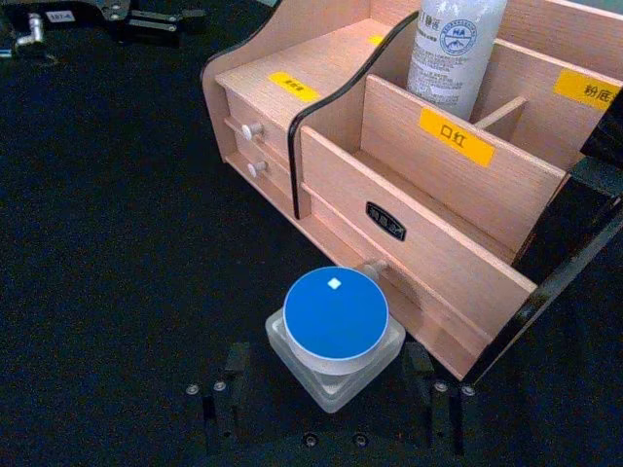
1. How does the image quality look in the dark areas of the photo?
Somewhat grainy and noisy.
2. Check the photo: how much farther is pixel (78, 42) than pixel (234, 339)? Roughly is fine.
307 mm
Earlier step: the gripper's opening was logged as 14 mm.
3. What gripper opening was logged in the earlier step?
The gripper opening was logged as 14 mm.
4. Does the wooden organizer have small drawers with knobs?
Yes, it has small drawers with round knobs.
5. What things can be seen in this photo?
A wooden desktop organizer with labels, a white bottle, a blue-topped container, and gripper fingers on a dark surface.
